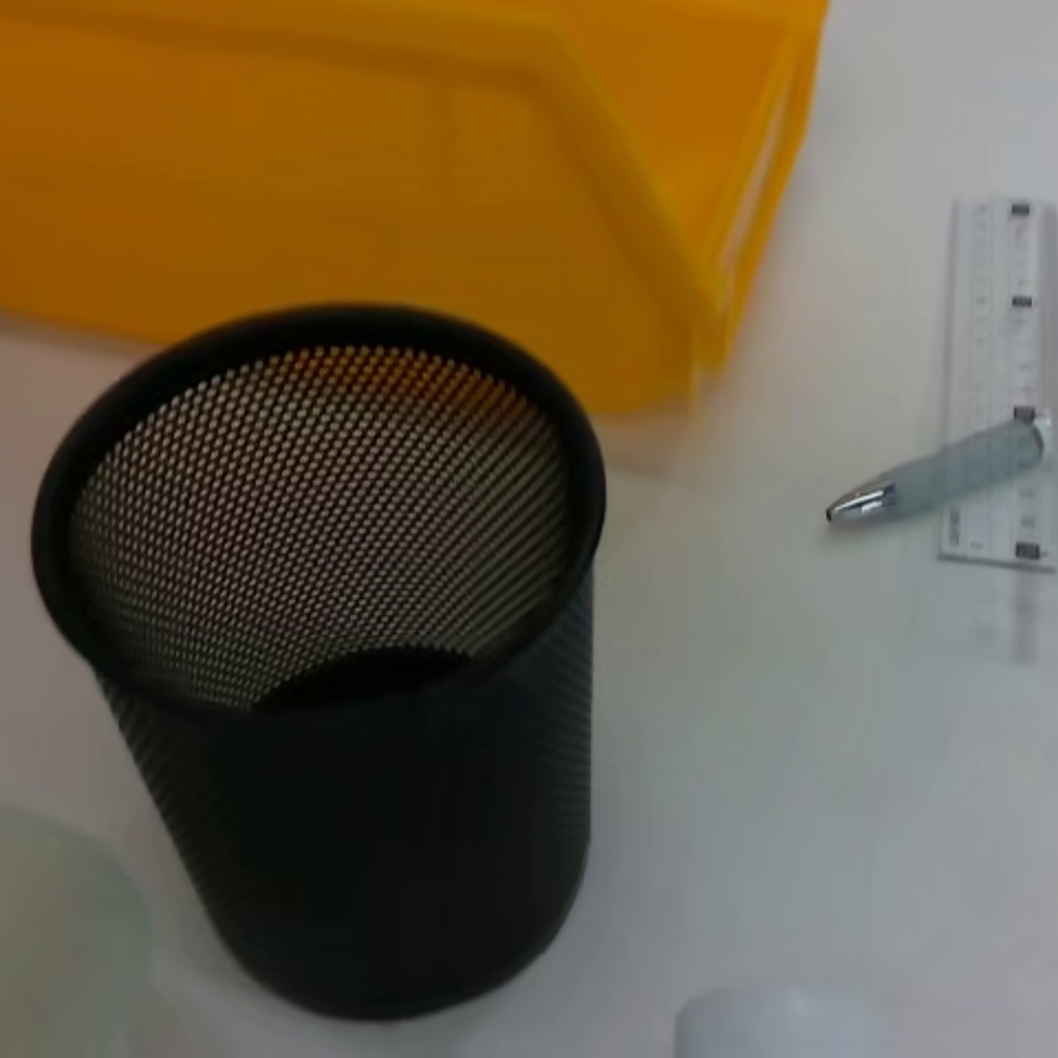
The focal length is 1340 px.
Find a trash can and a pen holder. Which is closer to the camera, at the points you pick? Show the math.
Trash can: at (378, 816), depth ≈ 19.1 cm
Pen holder: at (342, 662), depth ≈ 28.5 cm
Comparison: 19.1 < 28.5
Closer: trash can
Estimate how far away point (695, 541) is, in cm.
32.1
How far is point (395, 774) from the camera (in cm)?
18.3
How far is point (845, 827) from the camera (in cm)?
27.0
